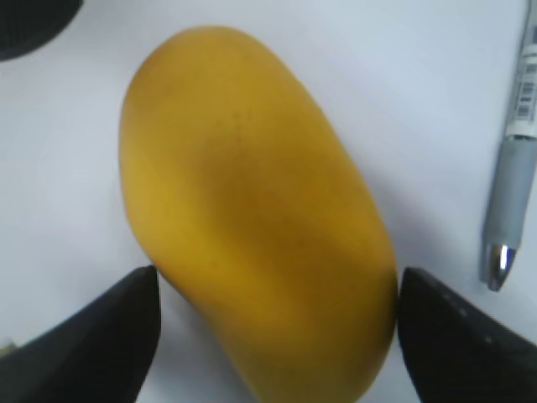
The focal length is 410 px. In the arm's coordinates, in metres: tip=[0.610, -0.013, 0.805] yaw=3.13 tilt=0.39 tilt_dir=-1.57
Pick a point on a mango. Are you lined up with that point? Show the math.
Mango: pixel (252, 227)
Going straight down, the gripper lands at: (276, 294)
Gap right in the picture ≈ -0.006 m
Gap up in the picture ≈ 0.022 m
Picture right, in the arm's axes = (cos(yaw), sin(yaw)) = (cos(3.13), sin(3.13)) = (-1.000, 0.012)
Picture up, in the arm's axes = (-sin(yaw), cos(yaw)) = (-0.012, -1.000)
Move = gap right × picture right + gap up × picture up = -0.006 × (-1.000, 0.012) + 0.022 × (-0.012, -1.000) = (0.006, -0.022) m
New position = tip + move = (0.610, -0.013) + (0.006, -0.022) = (0.616, -0.035) m
Distance to move = √(0.006² + (-0.022)²) = 0.023 m
Lined up (within 0.02 m)? 0.023 ≥ 0.02, so no
